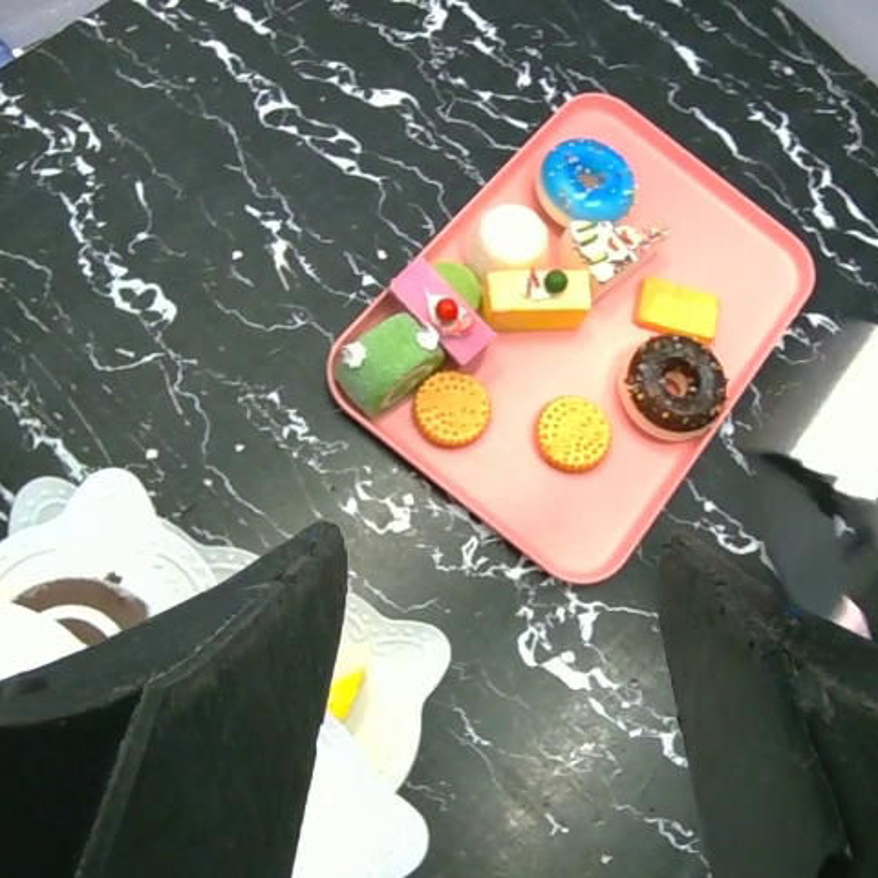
If you push the pink rectangular tray near 575,520 toward the centre of the photo, on which side of it are you, left or right?
right
To centre the pink rectangular tray near 575,520 by extending the frame, which side should I extend, left or right?
right
